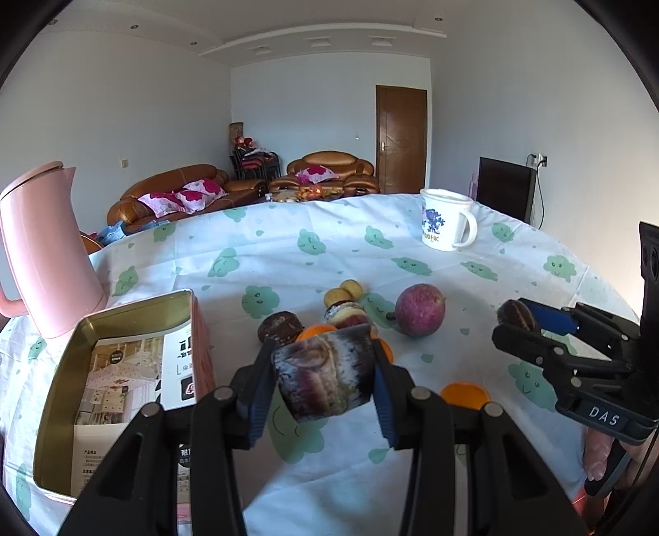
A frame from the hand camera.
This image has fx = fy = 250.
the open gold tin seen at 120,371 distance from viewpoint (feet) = 0.6
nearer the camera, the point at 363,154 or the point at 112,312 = point at 112,312
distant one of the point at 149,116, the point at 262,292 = point at 149,116
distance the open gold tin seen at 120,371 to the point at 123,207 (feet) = 8.2
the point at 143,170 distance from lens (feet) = 7.2
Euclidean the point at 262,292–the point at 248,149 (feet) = 13.8
